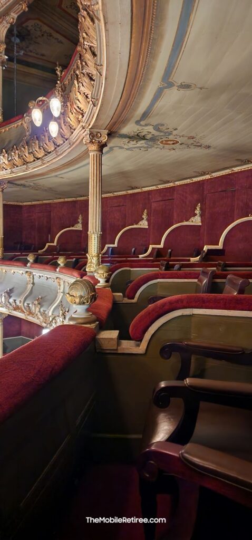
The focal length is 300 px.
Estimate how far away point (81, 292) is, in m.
1.695
